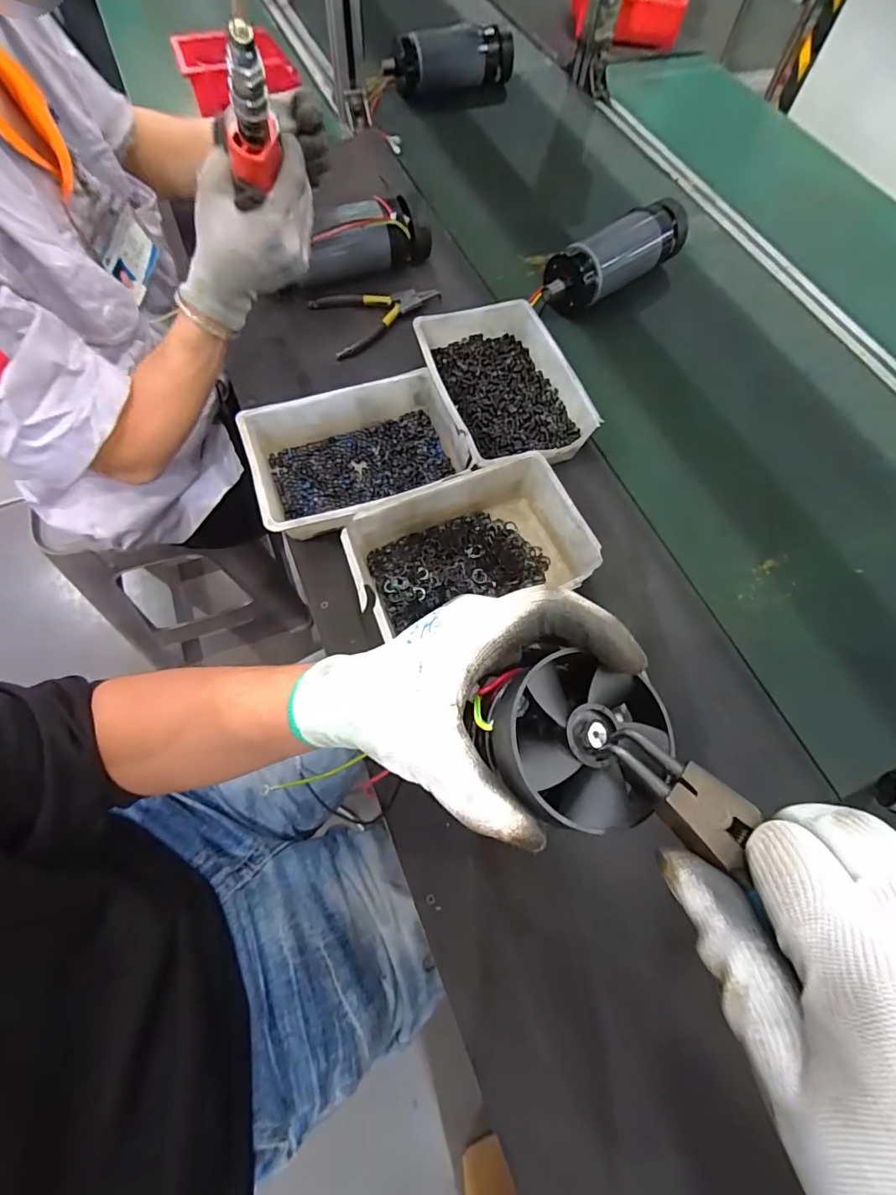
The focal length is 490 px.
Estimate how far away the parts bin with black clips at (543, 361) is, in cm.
53.8
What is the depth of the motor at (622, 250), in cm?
64.4
